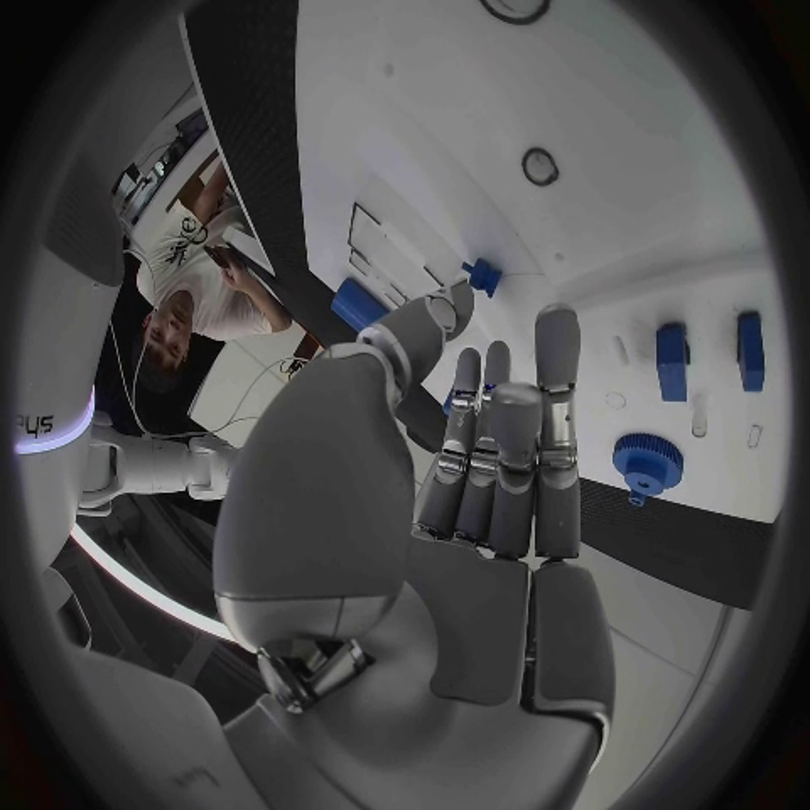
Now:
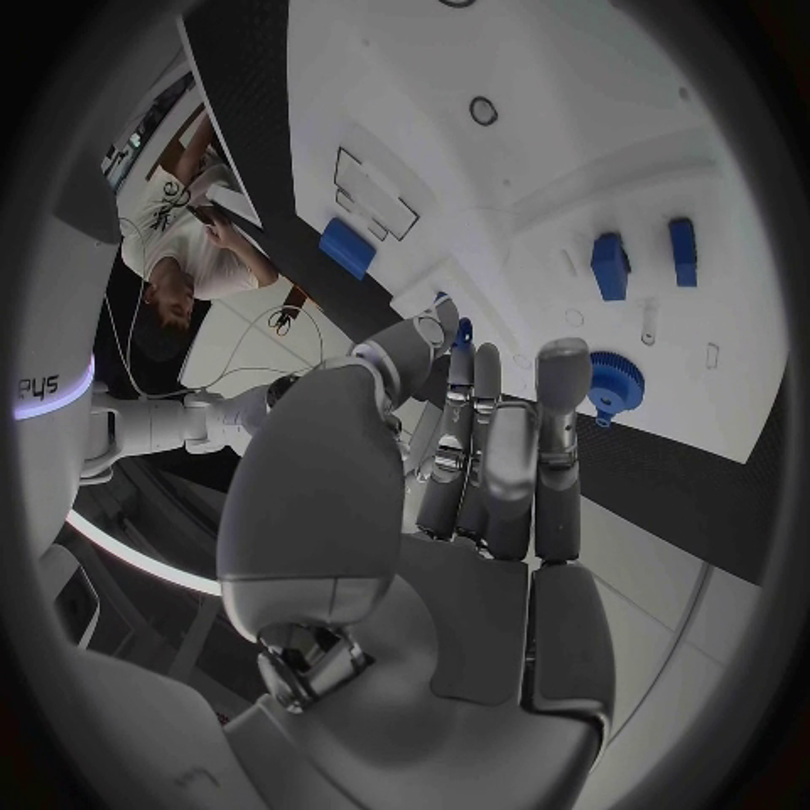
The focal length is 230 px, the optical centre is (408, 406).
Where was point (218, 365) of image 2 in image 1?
[227, 409]
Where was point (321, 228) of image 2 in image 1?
[335, 287]
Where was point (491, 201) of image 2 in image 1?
[535, 275]
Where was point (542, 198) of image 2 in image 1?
[598, 276]
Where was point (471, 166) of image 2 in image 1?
[516, 233]
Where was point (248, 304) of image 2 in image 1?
[261, 348]
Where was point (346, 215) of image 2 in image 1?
[362, 277]
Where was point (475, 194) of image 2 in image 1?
[515, 266]
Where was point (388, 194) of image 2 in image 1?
[409, 260]
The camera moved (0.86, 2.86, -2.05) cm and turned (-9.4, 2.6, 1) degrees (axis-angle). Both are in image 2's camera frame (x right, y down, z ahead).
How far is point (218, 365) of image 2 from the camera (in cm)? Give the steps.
Match in image 1: (227, 409)
Lens distortion: too large to triangulate
Depth ≈ 106.0 cm
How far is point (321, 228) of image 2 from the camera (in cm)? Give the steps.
Match in image 1: (335, 287)
Lens distortion: too large to triangulate
Depth ≈ 25.0 cm
